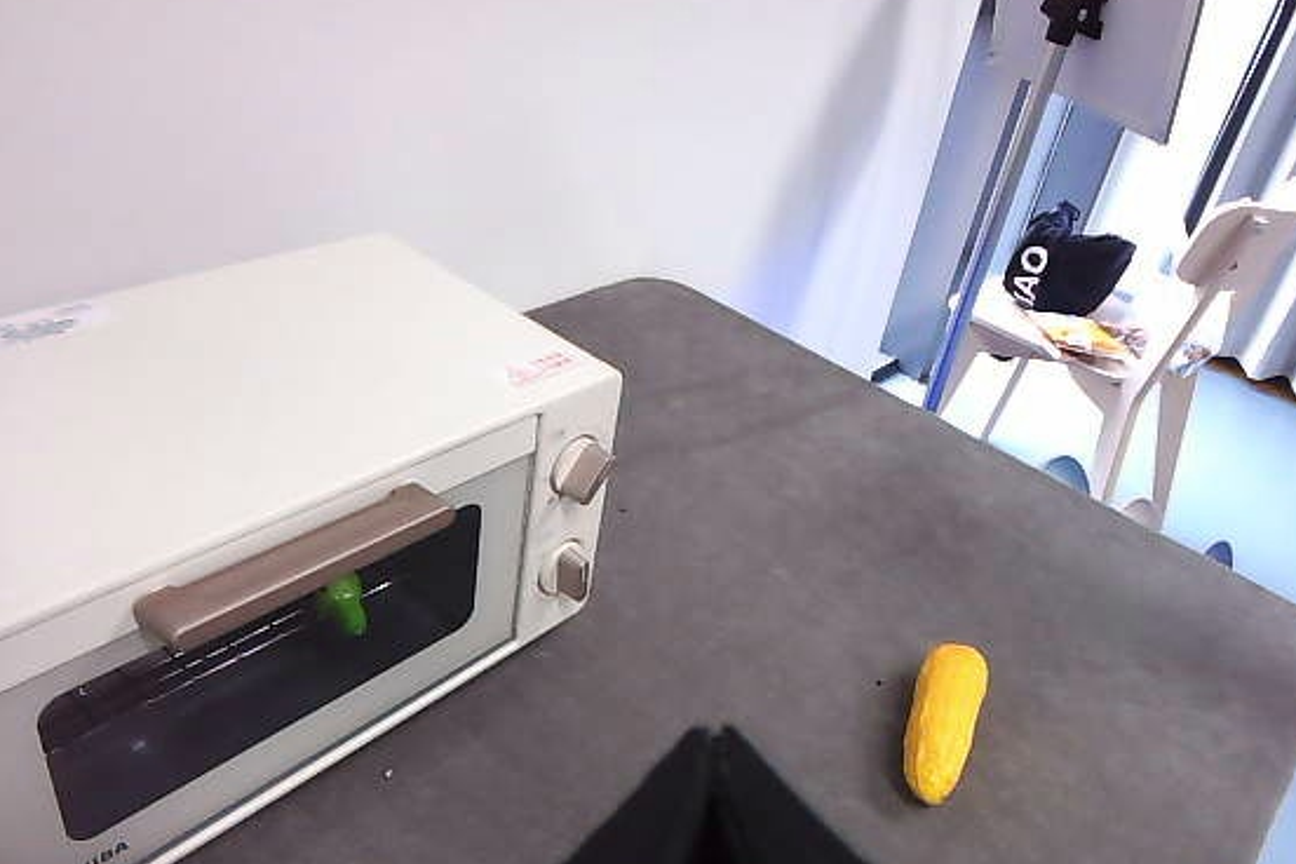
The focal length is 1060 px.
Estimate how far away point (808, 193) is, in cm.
144.1
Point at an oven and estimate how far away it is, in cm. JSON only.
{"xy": [250, 548], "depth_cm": 43.6}
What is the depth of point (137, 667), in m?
0.429
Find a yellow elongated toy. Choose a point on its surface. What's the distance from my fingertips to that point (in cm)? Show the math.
Where the fingertips would meet: pixel (719, 804), depth: about 12.3 cm
Yellow elongated toy: pixel (947, 721), depth: about 66.5 cm
Forward = object depth - fingertip depth = 66.5 - 12.3 = 54.2 cm
Right of the fingertips: about 14.6 cm
Down from the fingertips: about 7.9 cm
Total distance = sqrt(forward^2 + right^2 + down^2) = sqrt(54.2^2 + 14.6^2 + 7.9^2) = 56.7 cm
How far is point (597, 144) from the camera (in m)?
1.048
